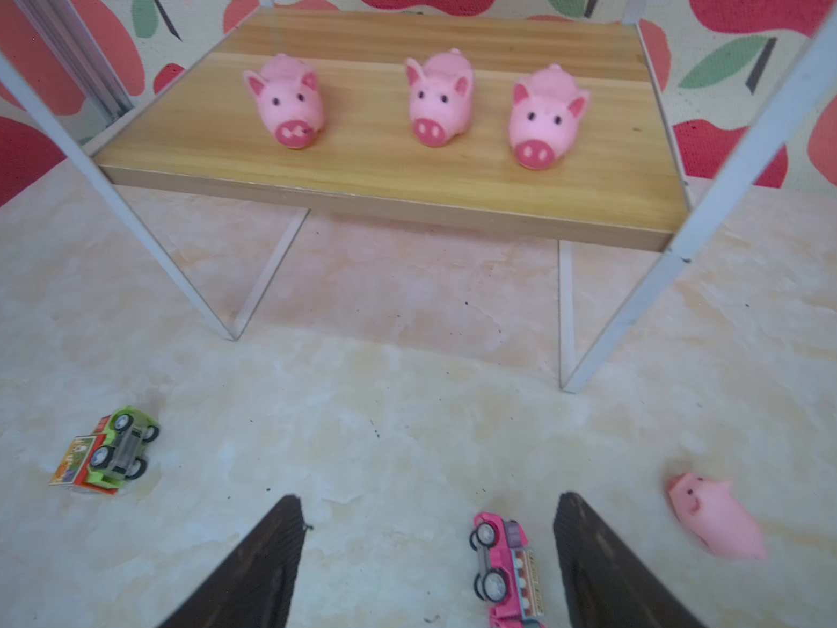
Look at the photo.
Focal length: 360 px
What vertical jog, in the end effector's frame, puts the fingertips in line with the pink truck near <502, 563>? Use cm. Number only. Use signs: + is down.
11.9
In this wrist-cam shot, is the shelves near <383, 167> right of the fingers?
no
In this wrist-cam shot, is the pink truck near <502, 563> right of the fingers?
yes
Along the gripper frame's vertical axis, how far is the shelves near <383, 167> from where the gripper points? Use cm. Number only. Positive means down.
-6.7
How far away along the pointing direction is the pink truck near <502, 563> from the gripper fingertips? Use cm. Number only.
5.9
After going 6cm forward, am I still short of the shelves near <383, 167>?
yes
